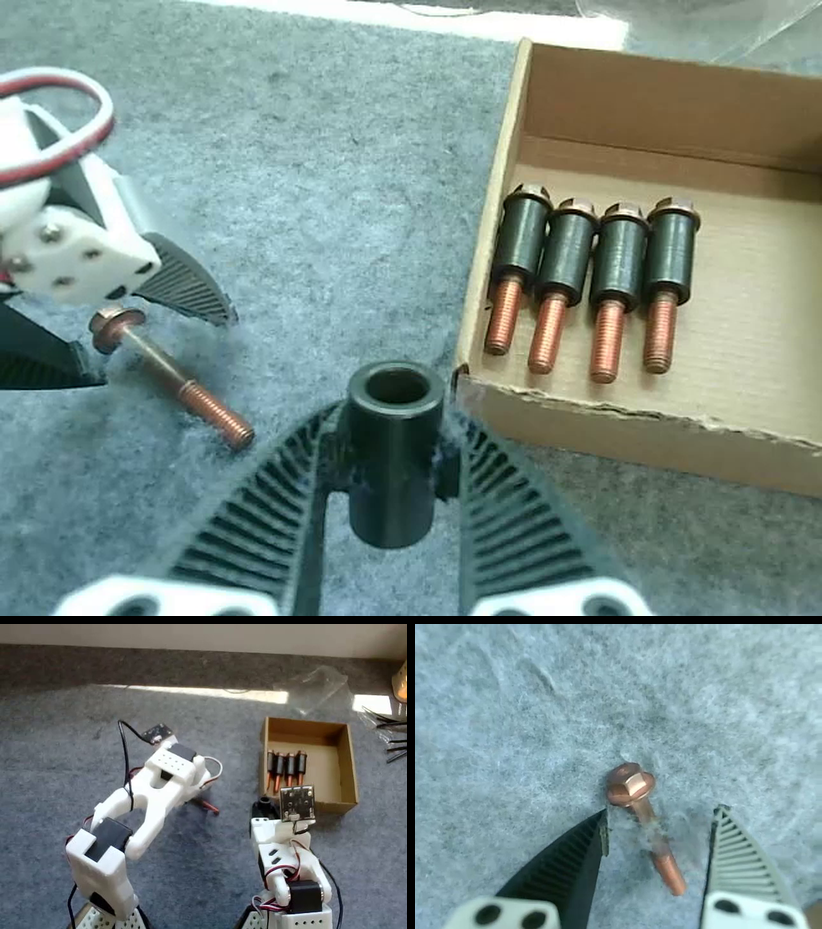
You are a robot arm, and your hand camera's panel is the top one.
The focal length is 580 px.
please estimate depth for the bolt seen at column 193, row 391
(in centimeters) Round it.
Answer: About 20cm.
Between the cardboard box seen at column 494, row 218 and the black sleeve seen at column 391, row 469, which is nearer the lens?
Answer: The black sleeve.
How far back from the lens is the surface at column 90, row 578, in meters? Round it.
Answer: About 0.18m.
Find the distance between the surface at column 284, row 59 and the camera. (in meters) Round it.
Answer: About 0.31m.
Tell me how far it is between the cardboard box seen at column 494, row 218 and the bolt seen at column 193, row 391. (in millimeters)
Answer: About 121mm.
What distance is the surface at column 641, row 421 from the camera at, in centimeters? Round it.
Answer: About 16cm.
